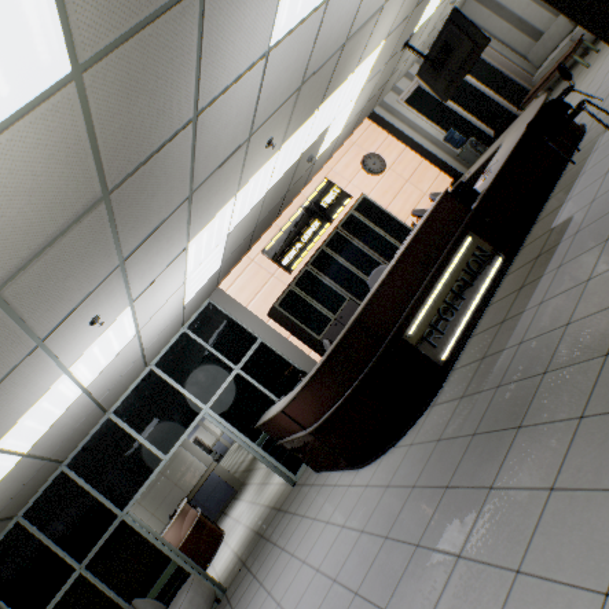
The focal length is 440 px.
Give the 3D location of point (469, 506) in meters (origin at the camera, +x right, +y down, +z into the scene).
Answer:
(1.09, 1.38, 3.04)

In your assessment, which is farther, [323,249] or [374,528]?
[323,249]

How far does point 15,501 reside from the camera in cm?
551

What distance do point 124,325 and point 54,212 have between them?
2.61 metres

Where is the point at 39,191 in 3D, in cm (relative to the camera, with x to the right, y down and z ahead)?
(-151, -63, 238)

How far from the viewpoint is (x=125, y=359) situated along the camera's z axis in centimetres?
595

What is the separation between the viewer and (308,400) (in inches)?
197

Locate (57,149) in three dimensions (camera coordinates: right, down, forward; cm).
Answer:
(-136, -84, 231)

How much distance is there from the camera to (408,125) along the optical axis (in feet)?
37.5

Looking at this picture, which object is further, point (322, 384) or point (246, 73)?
point (322, 384)

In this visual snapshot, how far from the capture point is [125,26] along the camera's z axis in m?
2.26

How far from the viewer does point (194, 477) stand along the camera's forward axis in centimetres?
1235

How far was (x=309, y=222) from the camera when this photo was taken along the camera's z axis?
9399 millimetres

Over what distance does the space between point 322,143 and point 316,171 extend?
133cm

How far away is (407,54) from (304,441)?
28.9 ft

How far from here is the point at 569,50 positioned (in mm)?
10959

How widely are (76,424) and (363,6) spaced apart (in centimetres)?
644

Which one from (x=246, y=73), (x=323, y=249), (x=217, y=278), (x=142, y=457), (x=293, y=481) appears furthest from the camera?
(x=323, y=249)

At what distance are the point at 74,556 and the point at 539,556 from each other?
258 inches

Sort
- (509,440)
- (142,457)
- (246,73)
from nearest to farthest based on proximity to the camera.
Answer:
(509,440), (246,73), (142,457)

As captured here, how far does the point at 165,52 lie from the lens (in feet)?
8.81

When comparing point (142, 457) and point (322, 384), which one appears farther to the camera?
point (142, 457)

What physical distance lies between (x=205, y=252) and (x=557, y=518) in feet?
16.3
